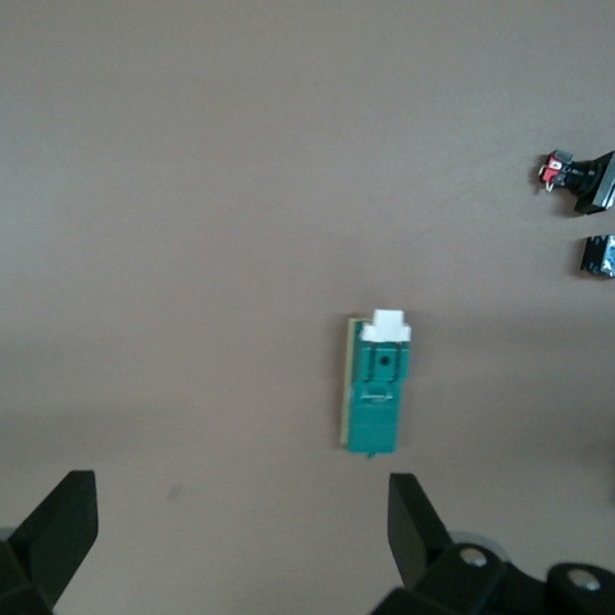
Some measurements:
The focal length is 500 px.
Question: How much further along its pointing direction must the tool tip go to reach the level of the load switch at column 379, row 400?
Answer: For the fingertips to be even with the load switch at column 379, row 400, the arm must advance 26.7 centimetres.

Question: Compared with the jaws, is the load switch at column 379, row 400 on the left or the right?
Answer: In this image, the load switch at column 379, row 400 sits on the gripper's right.

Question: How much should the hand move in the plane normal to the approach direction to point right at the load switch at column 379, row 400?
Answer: The in-plane displacement from the gripper axis to the load switch at column 379, row 400 amounts to 10.3 centimetres to the right and 3.8 centimetres down.

